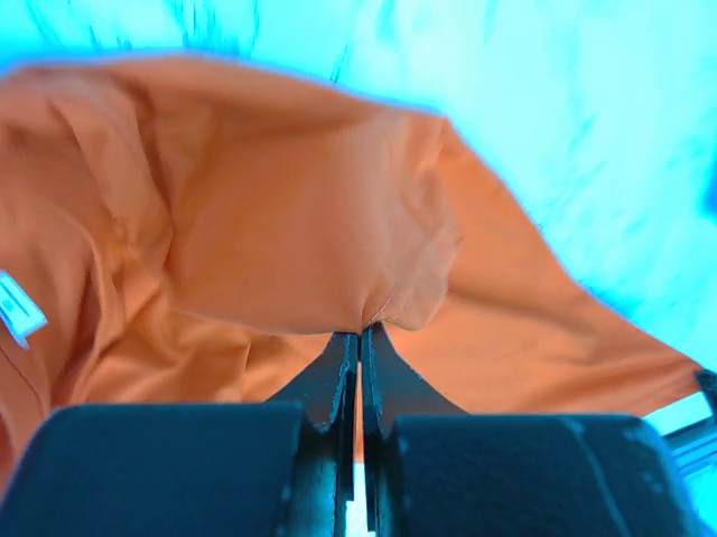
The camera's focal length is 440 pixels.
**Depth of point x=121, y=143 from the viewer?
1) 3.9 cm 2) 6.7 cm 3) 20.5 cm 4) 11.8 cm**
3

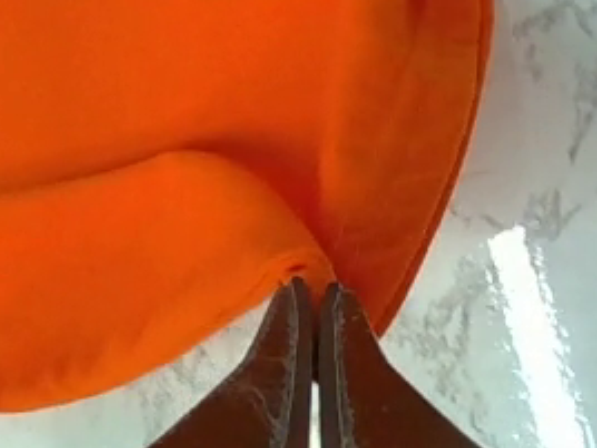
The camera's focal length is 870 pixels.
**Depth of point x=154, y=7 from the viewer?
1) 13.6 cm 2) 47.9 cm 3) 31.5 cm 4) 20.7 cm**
3

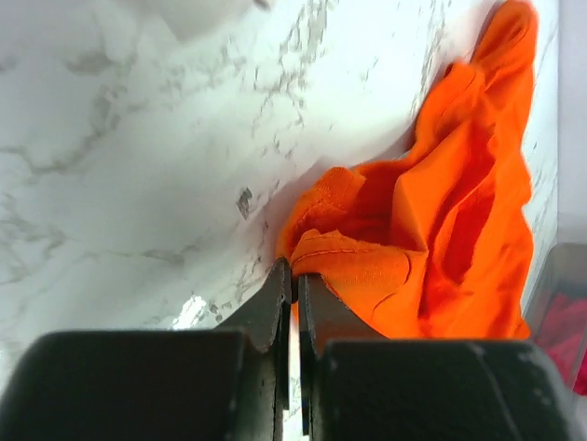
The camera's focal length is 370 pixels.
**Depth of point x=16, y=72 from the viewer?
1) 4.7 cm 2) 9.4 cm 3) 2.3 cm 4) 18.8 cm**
2

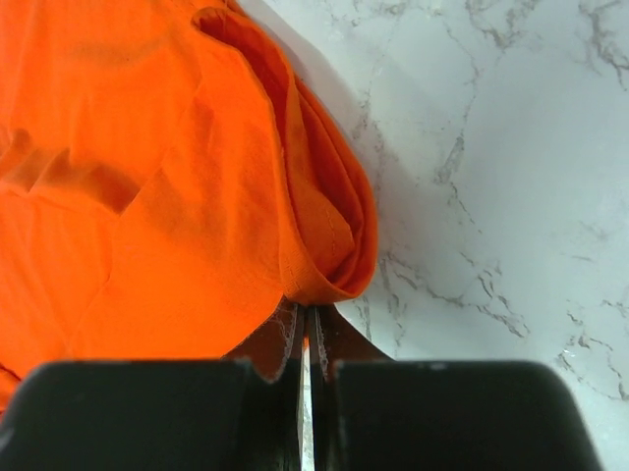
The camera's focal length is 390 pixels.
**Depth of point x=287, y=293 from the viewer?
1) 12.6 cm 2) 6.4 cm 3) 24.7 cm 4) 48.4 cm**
1

